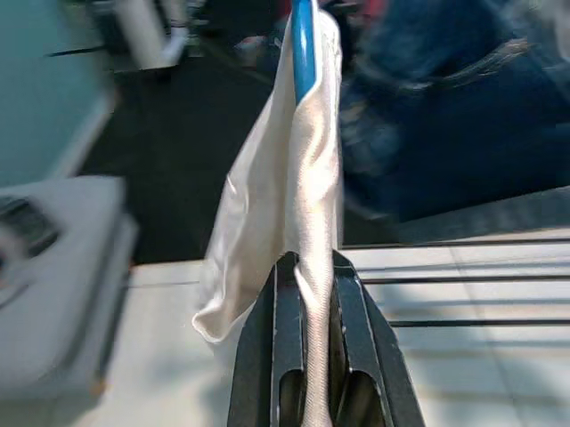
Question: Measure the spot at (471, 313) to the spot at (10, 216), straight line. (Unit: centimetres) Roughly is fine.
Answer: 102cm

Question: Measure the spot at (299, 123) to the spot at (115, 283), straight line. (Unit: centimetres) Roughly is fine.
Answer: 81cm

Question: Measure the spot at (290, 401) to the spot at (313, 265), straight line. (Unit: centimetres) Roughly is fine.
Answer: 3cm

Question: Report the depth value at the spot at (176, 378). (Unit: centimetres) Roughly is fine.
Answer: 78cm

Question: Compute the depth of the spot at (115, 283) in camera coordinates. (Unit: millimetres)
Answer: 785mm

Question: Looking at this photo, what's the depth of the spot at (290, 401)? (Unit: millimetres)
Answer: 64mm

